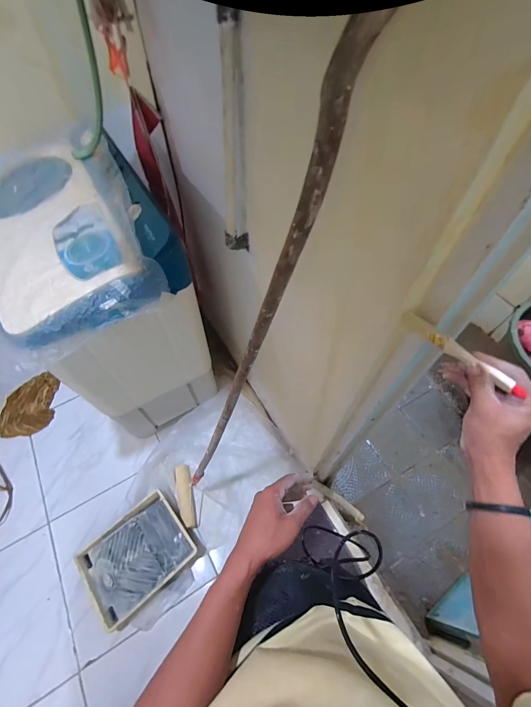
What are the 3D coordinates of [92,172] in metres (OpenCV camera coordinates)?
(-0.532, -0.552, 0.966)

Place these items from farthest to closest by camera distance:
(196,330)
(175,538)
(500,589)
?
(175,538) → (196,330) → (500,589)

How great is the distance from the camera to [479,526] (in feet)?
1.12

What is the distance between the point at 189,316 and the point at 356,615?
2.635 feet

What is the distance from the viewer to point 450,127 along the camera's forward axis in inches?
11.28

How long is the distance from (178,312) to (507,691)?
0.89 m

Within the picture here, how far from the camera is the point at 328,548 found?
3.858 feet

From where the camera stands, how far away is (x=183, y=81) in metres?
0.84

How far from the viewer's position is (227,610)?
0.35 metres

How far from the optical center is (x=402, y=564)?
1245mm

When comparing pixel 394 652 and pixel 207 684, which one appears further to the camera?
pixel 394 652

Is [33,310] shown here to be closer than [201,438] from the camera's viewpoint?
Yes

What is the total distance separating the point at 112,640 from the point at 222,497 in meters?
0.56

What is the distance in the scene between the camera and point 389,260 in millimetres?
422

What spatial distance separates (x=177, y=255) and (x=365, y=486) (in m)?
1.25

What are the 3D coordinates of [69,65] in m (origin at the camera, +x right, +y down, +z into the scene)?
(-0.647, -0.948, 1.049)

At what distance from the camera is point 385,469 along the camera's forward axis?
144.8cm

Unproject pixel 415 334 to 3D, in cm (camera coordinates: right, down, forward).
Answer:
(21.7, -2.7, 46.1)

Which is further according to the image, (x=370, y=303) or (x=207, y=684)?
(x=370, y=303)

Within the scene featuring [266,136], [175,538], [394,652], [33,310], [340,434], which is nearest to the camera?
[394,652]

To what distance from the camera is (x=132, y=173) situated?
0.90 meters

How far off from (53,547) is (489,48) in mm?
1677

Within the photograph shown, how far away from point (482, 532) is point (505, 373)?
0.18 m
